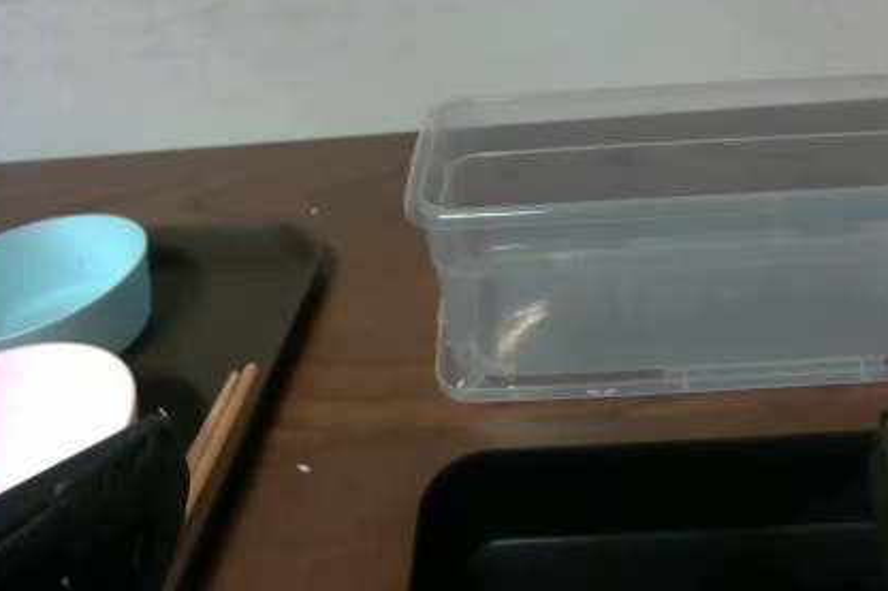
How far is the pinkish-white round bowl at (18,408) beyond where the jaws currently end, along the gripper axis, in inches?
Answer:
Roughly 6.7 inches ahead of the tips.
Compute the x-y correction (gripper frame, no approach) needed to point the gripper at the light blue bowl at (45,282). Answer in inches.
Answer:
To center the light blue bowl at (45,282) on the tool axis, the gripper moves 11.1 inches left and 5.2 inches down.
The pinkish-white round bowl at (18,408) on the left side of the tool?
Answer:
yes
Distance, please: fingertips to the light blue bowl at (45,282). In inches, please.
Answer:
Roughly 16.7 inches.
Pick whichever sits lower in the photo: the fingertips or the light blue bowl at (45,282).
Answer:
In the photo, the fingertips appear lower than the light blue bowl at (45,282).
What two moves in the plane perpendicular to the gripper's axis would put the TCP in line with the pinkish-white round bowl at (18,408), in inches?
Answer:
The gripper should go 8.7 inches left and 5.2 inches down.
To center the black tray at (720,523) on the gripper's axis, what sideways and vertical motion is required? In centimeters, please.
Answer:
In the gripper's frame, pointing the fingers straight at the black tray at (720,523) calls for a shift of 7.8 centimeters right and 14.1 centimeters down.
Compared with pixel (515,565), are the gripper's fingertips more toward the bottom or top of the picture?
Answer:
The gripper's fingertips are closer to the top edge than pixel (515,565).
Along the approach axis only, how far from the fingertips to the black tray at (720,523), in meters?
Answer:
Close to 0.119 meters.
